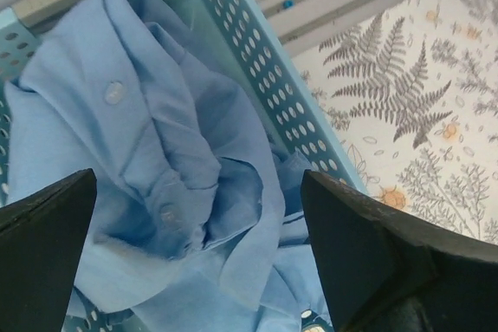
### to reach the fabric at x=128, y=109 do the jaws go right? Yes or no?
no

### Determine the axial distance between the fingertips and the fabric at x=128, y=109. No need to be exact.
5 centimetres

